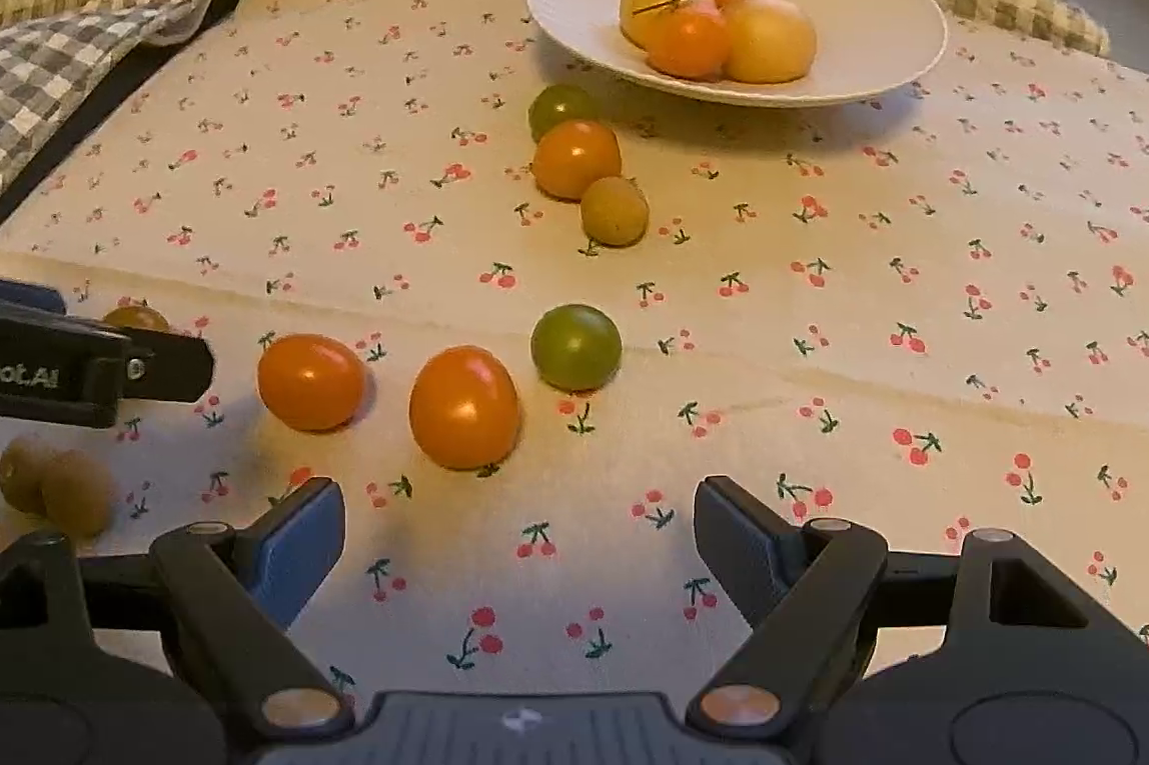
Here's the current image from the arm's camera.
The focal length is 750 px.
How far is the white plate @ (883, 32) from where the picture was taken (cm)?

around 32 cm

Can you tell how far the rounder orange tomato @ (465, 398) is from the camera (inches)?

around 8 in

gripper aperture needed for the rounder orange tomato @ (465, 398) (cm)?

around 3 cm

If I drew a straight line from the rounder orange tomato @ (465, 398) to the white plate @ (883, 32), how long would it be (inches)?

around 11 in

